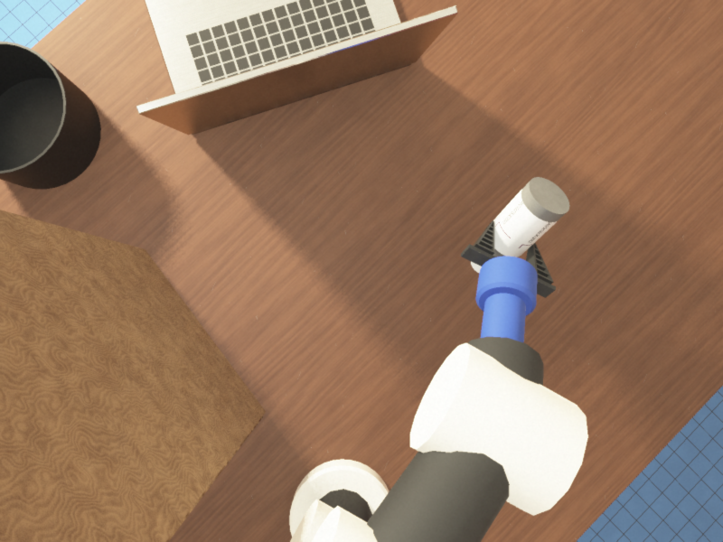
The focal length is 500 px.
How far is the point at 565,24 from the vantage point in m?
0.753

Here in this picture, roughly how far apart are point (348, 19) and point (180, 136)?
11.74 inches

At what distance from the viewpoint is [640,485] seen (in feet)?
5.048

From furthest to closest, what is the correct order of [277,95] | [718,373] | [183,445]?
[718,373] → [277,95] → [183,445]

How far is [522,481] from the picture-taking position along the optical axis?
0.408 m

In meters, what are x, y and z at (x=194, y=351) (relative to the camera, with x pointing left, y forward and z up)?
(0.202, 0.608, -0.098)

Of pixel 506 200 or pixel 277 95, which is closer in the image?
pixel 277 95

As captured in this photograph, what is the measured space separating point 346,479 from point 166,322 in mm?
310

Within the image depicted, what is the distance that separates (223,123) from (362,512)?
55.5 centimetres

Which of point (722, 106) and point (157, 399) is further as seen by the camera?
point (722, 106)

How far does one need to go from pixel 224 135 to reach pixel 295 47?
0.164 metres

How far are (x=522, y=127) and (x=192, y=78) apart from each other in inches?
19.14

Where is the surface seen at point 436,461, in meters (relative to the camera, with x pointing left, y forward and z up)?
(-0.062, 0.412, -0.156)

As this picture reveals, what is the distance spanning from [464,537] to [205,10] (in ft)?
2.432

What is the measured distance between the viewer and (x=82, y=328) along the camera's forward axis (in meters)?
0.406

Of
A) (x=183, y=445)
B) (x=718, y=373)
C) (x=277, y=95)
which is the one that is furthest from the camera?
(x=718, y=373)

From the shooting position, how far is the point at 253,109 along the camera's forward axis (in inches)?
27.15

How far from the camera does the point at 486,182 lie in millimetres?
733

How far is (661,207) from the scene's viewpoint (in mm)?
738

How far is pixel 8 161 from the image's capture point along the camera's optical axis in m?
0.713

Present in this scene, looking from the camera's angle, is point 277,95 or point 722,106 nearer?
point 277,95

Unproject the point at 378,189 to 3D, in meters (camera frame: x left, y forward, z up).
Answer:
(-0.024, 0.729, 0.119)

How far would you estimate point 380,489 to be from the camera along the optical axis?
666mm
